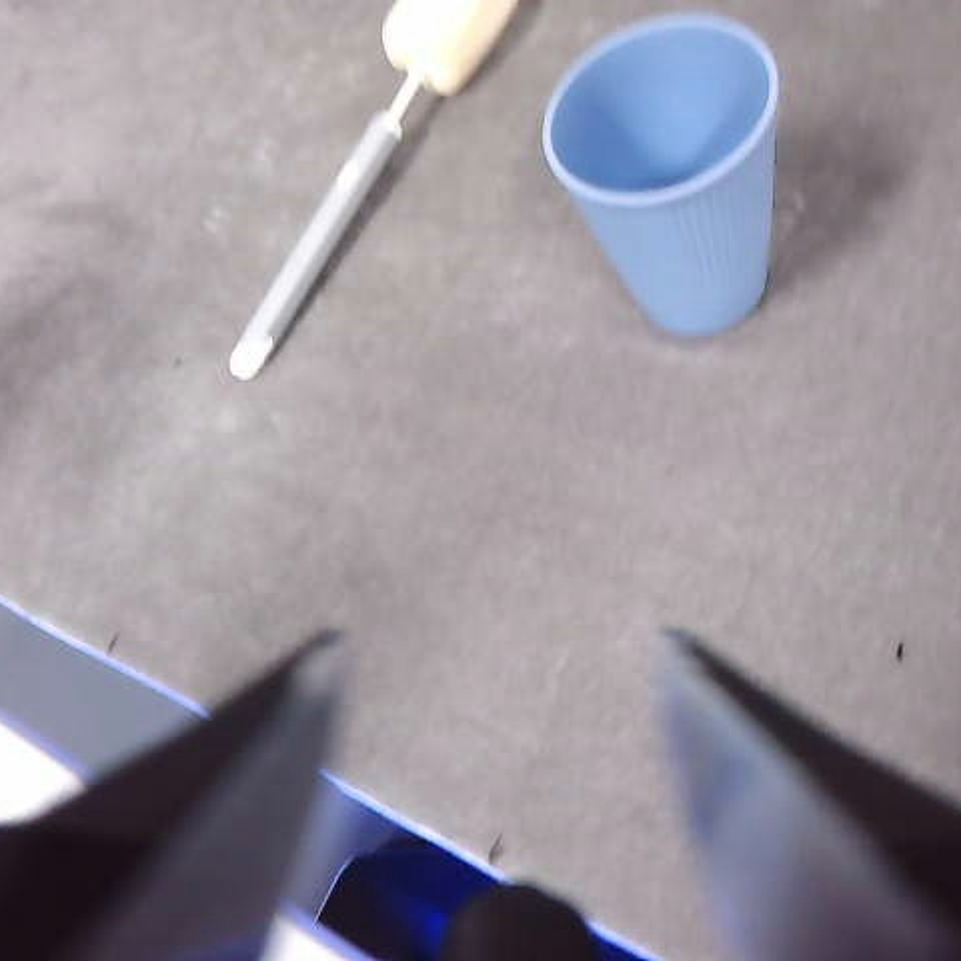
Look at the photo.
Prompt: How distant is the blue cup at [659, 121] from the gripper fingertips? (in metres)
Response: 0.286 m

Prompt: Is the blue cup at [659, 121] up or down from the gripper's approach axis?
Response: up

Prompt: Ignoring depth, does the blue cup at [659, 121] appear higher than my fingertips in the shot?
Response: yes

